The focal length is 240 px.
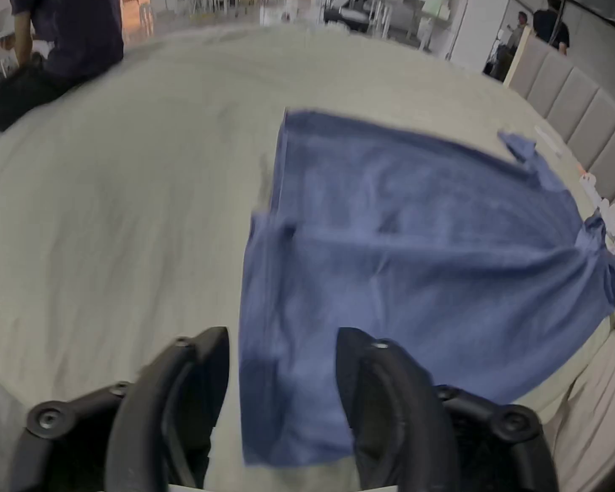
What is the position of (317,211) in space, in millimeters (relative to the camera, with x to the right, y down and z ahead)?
(9, -29, 202)

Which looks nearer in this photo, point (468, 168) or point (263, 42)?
point (468, 168)

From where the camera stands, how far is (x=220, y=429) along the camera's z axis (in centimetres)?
11.5

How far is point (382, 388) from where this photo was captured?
0.068 m

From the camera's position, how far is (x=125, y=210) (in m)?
0.177

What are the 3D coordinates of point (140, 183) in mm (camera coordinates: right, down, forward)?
(-164, -60, 194)

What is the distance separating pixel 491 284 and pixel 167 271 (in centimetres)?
27.9

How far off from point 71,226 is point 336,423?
0.916ft

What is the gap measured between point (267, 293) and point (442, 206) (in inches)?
7.88

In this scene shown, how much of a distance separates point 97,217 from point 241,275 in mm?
157

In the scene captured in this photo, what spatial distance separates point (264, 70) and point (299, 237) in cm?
37.2

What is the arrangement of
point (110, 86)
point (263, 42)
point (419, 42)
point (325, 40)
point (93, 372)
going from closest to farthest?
point (93, 372), point (110, 86), point (263, 42), point (325, 40), point (419, 42)

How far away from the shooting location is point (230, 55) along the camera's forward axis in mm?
410

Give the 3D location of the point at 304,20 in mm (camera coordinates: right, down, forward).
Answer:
(68, -3853, 2928)

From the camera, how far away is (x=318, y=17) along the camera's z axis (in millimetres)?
3072

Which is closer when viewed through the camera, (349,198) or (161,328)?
(161,328)

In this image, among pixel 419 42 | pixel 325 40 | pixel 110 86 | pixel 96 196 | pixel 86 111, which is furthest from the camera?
pixel 419 42

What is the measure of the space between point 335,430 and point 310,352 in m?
0.053

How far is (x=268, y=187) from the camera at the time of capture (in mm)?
210

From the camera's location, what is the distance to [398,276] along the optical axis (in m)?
0.177

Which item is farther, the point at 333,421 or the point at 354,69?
the point at 354,69

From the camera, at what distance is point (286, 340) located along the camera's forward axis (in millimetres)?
144

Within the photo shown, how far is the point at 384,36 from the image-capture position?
275.1 cm
